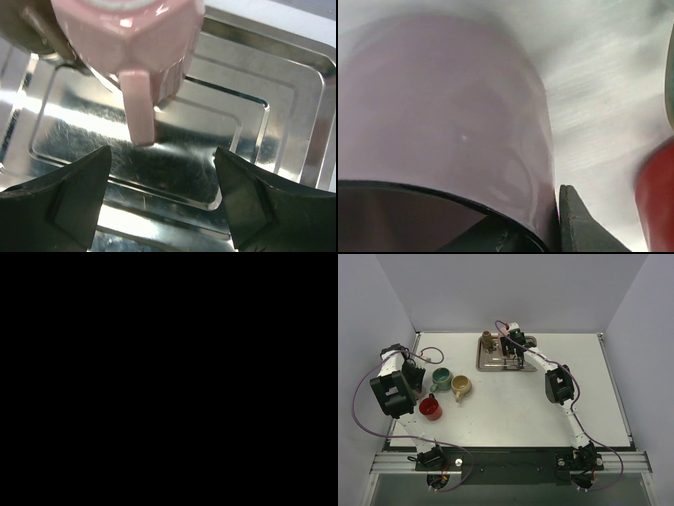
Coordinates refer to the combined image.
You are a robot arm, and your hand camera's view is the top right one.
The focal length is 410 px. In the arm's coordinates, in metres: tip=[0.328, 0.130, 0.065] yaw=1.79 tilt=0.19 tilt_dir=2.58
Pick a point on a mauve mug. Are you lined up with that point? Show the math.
Mauve mug: at (429, 120)
Where the gripper would land: (546, 192)
Gap right in the picture ~ -0.030 m
Gap up in the picture ~ 0.048 m
Picture right, in the arm's axes = (cos(yaw), sin(yaw)) = (cos(1.79), sin(1.79)) = (-0.217, 0.976)
Picture up, in the arm's axes = (-sin(yaw), cos(yaw)) = (-0.976, -0.217)
Move = gap right * picture right + gap up * picture up = -0.030 * (-0.217, 0.976) + 0.048 * (-0.976, -0.217) = (-0.040, -0.040) m
New position = tip + move = (0.328, 0.130) + (-0.040, -0.040) = (0.288, 0.090) m
Length of the move = sqrt((-0.040)**2 + (-0.040)**2) = 0.057 m
Lined up (within 0.02 m)? 0.057 >= 0.02, so no
